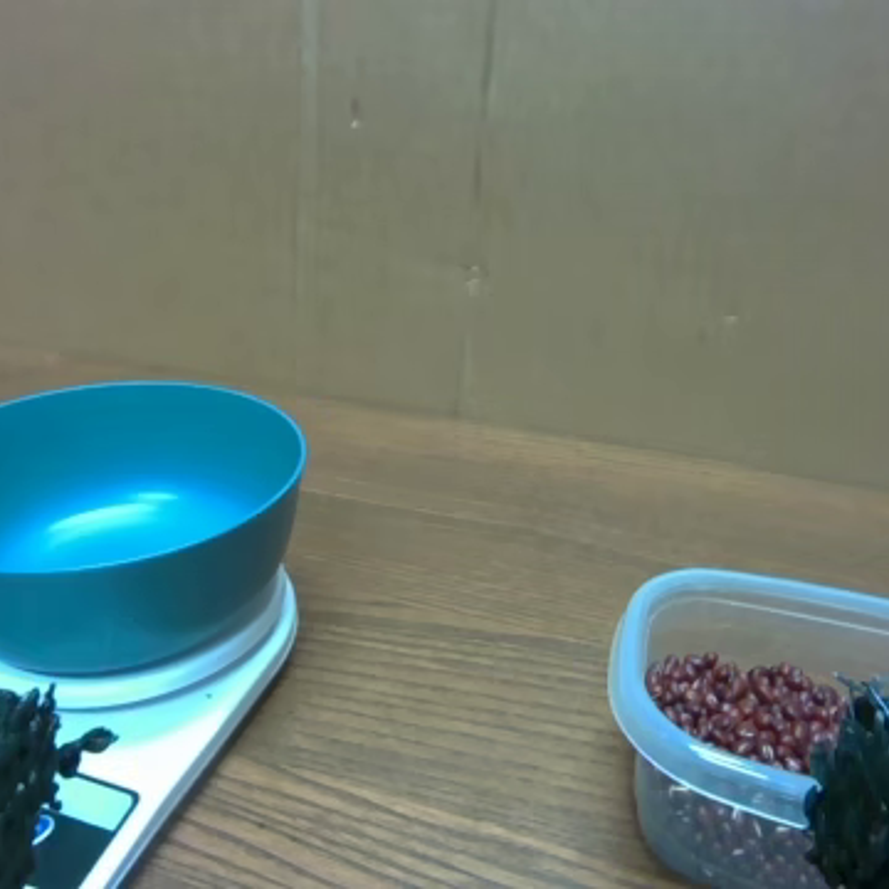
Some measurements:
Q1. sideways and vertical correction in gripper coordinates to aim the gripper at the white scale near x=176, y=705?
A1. left: 11.0 centimetres, down: 15.8 centimetres

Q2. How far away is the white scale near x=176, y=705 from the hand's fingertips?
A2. 26.0 centimetres

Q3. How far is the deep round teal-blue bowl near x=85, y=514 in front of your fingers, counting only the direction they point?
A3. 27.6 centimetres

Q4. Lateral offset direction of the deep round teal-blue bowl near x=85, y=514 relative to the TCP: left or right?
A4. left

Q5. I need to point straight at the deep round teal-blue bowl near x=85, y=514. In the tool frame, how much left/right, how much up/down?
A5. left: 18.4 centimetres, down: 12.9 centimetres

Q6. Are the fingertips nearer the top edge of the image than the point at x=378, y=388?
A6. no

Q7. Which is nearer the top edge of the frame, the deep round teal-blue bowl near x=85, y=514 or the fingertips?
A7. the deep round teal-blue bowl near x=85, y=514

